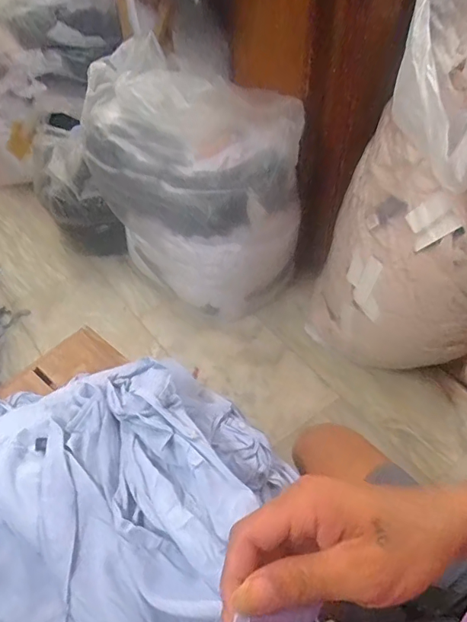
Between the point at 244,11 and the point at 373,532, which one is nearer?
the point at 373,532

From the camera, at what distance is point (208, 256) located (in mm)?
1311

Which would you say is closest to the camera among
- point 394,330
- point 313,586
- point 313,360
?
point 313,586

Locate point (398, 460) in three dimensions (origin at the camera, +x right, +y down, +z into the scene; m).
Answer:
(0.400, 0.364, 1.145)

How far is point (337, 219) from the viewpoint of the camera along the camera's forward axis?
4.477ft

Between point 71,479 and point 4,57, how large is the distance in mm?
1519

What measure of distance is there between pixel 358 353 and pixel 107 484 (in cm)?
89.3

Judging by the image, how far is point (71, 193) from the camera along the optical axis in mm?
1451

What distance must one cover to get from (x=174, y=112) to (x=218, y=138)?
0.118 metres

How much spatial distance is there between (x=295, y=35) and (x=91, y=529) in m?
1.060

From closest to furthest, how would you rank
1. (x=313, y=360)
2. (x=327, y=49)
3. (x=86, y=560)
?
(x=86, y=560)
(x=327, y=49)
(x=313, y=360)

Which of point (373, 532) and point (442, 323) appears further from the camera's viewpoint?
point (442, 323)

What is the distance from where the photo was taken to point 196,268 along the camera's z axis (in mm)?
1332

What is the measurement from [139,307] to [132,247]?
0.640 feet

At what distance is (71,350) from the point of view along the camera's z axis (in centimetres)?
82.8

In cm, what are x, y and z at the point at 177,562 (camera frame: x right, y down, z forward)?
(-5.5, 24.7, 46.3)

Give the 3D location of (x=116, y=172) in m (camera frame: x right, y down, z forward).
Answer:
(-0.303, -0.361, 1.226)

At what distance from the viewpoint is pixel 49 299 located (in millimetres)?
1561

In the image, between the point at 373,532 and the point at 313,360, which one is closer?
the point at 373,532

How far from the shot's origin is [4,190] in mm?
1875

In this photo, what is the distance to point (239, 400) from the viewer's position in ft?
4.189

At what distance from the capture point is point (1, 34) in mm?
1490

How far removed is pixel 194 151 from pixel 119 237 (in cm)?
51.3
